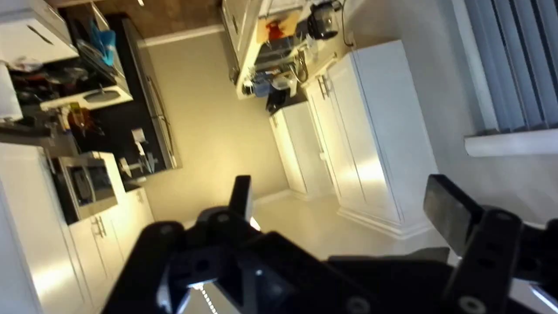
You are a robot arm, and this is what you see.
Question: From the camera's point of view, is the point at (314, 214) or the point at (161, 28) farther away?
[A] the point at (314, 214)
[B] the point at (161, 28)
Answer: [B] the point at (161, 28)

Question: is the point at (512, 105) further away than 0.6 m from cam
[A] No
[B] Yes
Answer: [B] Yes

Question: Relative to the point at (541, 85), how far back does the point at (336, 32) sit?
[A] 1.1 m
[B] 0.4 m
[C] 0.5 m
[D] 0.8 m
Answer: [A] 1.1 m

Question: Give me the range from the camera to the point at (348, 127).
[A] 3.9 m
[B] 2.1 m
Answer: [B] 2.1 m

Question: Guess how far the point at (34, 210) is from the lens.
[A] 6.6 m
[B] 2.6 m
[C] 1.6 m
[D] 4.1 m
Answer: [C] 1.6 m

